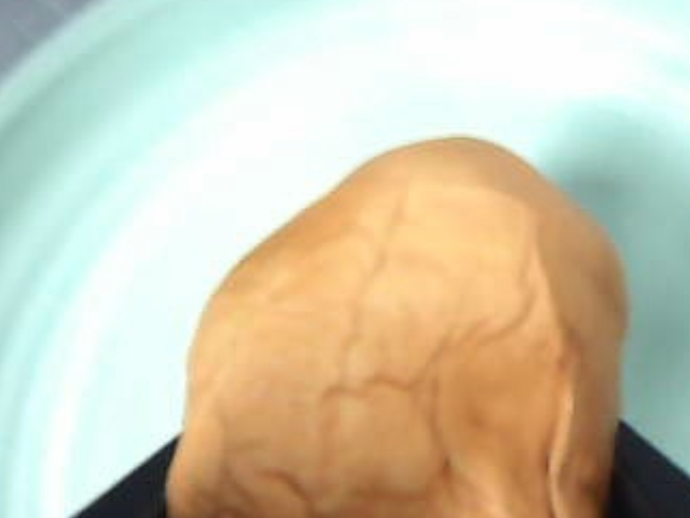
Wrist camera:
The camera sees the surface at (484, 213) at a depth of 98 mm.
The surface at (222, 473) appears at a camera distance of 93 mm.
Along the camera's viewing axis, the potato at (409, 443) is 89 mm out.
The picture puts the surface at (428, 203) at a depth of 99 mm.
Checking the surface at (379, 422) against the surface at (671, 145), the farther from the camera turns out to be the surface at (671, 145).
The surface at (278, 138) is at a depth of 181 mm.
